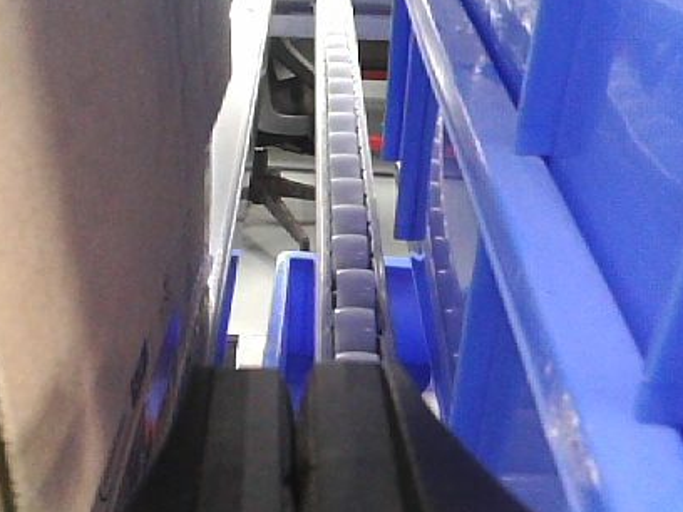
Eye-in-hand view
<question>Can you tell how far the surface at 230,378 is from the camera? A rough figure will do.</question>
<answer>10 cm</answer>
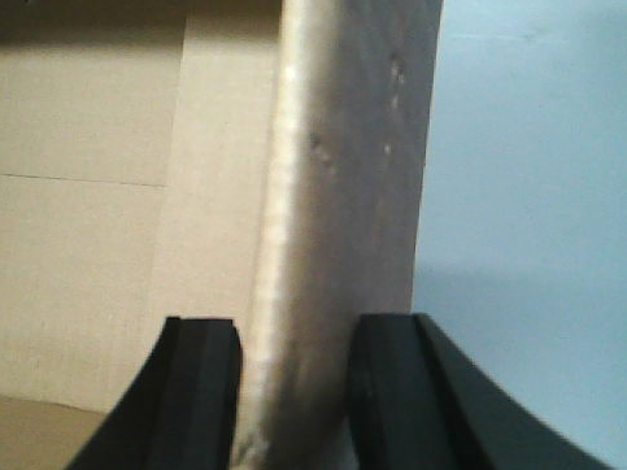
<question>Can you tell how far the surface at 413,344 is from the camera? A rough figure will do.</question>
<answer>10 cm</answer>
